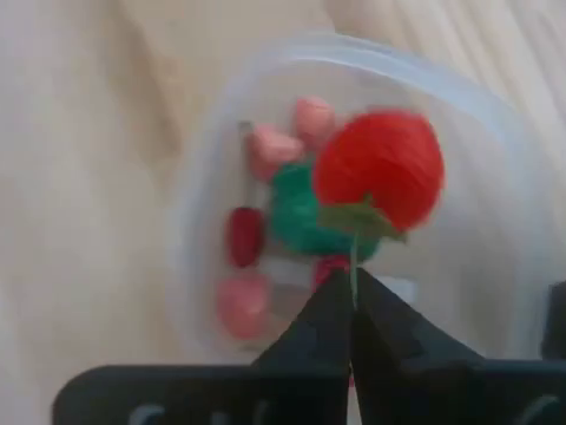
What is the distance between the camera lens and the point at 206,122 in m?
0.208

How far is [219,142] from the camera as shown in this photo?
0.208m

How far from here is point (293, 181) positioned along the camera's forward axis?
0.545 ft

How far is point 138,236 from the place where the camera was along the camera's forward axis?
0.191 m

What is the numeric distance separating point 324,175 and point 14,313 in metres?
0.152

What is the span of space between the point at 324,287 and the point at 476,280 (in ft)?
0.562

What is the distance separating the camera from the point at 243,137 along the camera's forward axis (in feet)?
0.691

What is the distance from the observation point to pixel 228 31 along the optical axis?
0.220 metres

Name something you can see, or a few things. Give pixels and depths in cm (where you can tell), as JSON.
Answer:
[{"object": "clear tupperware", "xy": [505, 235]}, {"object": "red strawberry", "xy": [381, 168], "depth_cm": 10.9}]

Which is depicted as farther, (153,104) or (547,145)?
(547,145)

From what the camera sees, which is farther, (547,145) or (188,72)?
(547,145)

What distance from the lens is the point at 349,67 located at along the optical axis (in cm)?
23.2

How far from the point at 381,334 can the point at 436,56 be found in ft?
0.771

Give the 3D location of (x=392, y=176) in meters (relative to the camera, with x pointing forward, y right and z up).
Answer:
(0.109, 0.031, 0.010)

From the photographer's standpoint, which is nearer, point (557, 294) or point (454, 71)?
point (557, 294)

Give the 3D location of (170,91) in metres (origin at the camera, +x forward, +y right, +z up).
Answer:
(0.207, -0.059, 0.063)

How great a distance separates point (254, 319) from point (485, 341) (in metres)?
0.143

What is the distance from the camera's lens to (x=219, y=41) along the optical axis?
21.8cm
